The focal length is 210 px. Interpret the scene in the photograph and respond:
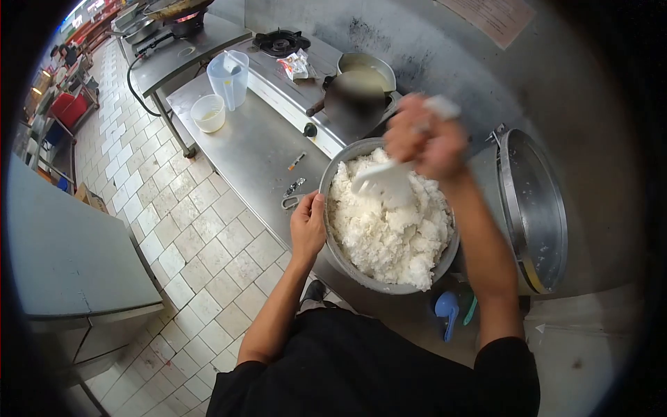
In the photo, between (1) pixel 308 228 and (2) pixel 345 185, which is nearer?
(1) pixel 308 228

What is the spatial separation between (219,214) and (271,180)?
92.0 centimetres

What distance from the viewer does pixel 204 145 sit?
2.033 ft

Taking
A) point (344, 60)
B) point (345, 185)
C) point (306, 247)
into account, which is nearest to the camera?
point (306, 247)

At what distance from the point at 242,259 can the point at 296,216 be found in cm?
109.0

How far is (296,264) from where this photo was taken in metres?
0.363

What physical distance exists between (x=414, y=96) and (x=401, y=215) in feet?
0.822

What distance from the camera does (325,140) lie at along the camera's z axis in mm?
626

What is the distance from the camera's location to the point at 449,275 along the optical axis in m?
0.609

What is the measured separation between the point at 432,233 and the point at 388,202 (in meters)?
0.108

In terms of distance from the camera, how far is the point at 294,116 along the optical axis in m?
0.631

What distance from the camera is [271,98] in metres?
0.633

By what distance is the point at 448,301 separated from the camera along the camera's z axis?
0.608m

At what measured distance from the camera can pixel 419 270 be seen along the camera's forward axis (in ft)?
1.221

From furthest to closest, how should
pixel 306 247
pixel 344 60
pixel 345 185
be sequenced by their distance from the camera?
pixel 344 60, pixel 345 185, pixel 306 247

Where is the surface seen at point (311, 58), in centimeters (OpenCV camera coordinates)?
(-9.6, -59.1, 68.9)

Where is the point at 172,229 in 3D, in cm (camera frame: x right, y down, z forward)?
(-116.8, 14.8, 119.0)

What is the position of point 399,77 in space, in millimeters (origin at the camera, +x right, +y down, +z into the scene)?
(257, -531, 718)

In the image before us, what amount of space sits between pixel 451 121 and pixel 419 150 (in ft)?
0.172

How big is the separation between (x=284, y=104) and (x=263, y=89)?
0.354ft

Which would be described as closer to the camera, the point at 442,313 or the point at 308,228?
the point at 308,228

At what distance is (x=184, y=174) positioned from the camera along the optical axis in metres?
1.315
